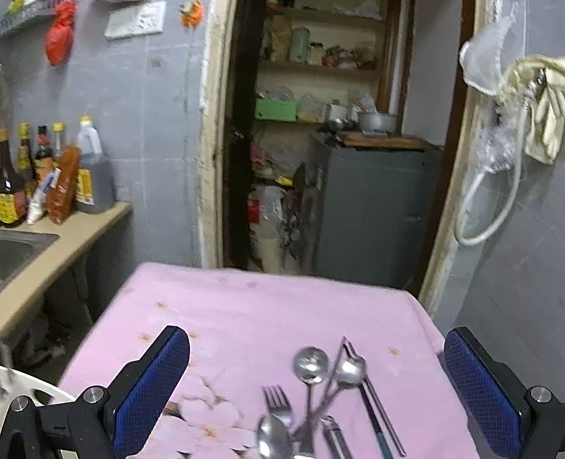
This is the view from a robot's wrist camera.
(1) what's the real distance point (x=344, y=325) to point (x=281, y=197)
Use cm.
Solution: Around 139.0 centimeters
(2) Depth ordering question: point (x=281, y=197) in front of point (x=440, y=23) relative to the camera? Answer yes or no.
Solution: No
(3) In this image, which is closer: point (x=226, y=32) or point (x=344, y=325)?
Solution: Point (x=344, y=325)
(4) what is distance of point (x=224, y=342) to the camera
Use cm.
Solution: Around 37.2 centimeters
(5) i need the depth for point (x=435, y=365)
Use cm.
Solution: Around 34.6 centimeters
(6) So how far is point (x=435, y=365) from point (x=224, y=342)? Use cm.
Solution: Around 28.1 centimeters
